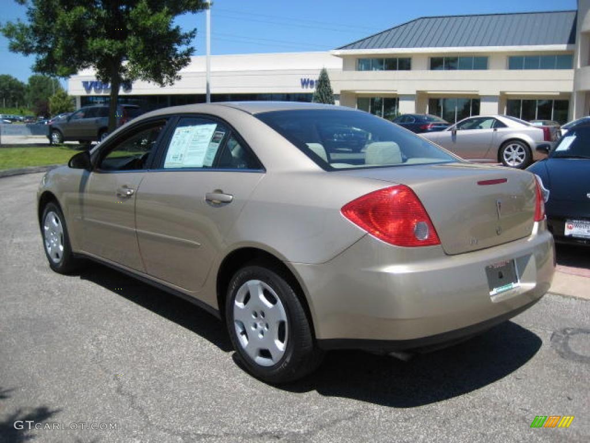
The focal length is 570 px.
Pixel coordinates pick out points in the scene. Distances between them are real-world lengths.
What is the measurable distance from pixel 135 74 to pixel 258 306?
65.9 ft

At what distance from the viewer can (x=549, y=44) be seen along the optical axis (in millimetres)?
39781

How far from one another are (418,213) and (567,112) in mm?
40360

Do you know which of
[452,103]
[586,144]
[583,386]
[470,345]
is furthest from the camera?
[452,103]

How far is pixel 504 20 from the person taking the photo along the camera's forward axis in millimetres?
44719

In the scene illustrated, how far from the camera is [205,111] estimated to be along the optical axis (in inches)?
157

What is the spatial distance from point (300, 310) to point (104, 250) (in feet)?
7.75

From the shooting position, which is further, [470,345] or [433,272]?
[470,345]

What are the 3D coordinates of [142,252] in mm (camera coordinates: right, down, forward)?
(-1130, 233, 4254)

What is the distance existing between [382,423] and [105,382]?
1636 mm

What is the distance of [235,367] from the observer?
361 cm

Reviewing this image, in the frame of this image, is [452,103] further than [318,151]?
Yes

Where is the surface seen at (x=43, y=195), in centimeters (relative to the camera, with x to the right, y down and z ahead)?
(-251, -26, 574)

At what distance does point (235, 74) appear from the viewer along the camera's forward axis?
4797cm

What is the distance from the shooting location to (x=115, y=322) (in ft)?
14.4

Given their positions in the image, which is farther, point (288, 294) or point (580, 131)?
point (580, 131)

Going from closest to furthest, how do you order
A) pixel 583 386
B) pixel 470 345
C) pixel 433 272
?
pixel 433 272 → pixel 583 386 → pixel 470 345

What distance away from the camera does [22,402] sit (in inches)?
124

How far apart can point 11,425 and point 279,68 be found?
47692mm

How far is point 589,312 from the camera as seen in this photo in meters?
4.62

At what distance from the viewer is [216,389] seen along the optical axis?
330cm

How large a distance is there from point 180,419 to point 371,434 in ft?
3.22

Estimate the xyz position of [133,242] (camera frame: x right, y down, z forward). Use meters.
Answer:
(-1.22, 0.16, 4.35)
